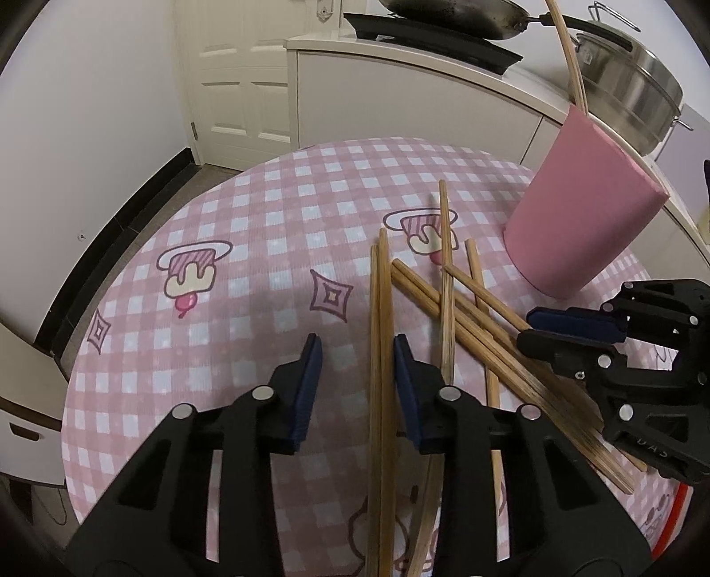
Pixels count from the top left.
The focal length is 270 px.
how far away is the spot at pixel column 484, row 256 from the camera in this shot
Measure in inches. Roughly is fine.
7 in.
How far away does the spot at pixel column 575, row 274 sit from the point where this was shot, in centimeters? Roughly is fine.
13 cm.
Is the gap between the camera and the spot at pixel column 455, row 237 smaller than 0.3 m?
Yes.
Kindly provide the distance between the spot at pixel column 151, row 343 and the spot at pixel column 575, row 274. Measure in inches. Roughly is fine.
10 in.
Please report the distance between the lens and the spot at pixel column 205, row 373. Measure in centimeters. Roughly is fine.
11 cm.
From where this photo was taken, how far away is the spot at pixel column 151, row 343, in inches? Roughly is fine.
5 in.
